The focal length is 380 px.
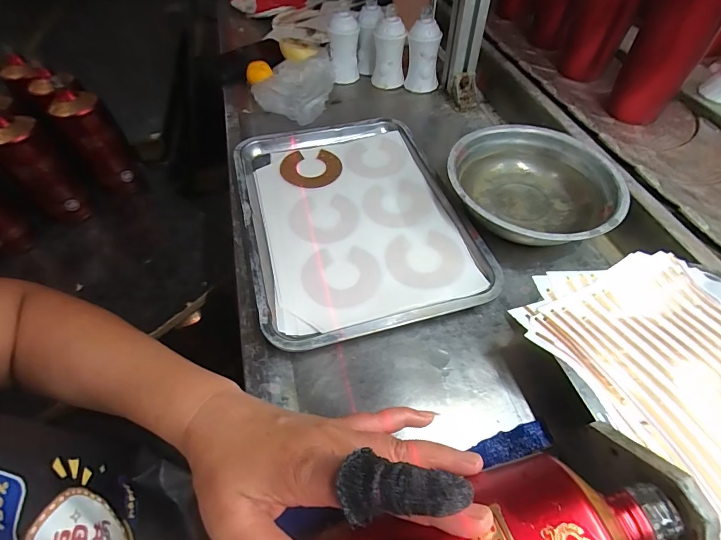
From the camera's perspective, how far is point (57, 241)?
67.9cm

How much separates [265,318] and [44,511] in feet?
0.649

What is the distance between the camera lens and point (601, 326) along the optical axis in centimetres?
32.8

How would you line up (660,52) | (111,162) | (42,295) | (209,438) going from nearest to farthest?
(209,438) → (42,295) → (660,52) → (111,162)

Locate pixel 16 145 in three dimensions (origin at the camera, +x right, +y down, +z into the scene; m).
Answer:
(-0.535, -0.194, 0.587)

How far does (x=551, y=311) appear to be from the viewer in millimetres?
332

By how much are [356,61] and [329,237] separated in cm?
39.9

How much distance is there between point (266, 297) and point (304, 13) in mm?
744

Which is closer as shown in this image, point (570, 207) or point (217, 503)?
point (217, 503)

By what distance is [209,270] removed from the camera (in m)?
0.611

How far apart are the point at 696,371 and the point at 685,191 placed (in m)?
0.276

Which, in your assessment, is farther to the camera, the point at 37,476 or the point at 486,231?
the point at 486,231

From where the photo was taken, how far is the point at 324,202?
48.3 cm

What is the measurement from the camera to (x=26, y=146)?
0.594 meters

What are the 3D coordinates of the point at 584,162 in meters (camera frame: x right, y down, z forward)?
(0.279, -0.135, 0.472)

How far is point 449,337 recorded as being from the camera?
37.7 cm

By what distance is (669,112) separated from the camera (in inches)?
22.65

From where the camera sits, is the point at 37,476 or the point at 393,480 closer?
the point at 393,480

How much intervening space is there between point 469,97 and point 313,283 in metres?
0.449

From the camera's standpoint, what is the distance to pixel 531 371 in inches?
13.87

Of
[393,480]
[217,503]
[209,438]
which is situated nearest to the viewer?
[393,480]

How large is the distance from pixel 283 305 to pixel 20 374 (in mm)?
206

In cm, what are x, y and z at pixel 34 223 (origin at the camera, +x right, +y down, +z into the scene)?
(-56.6, -8.0, 65.7)
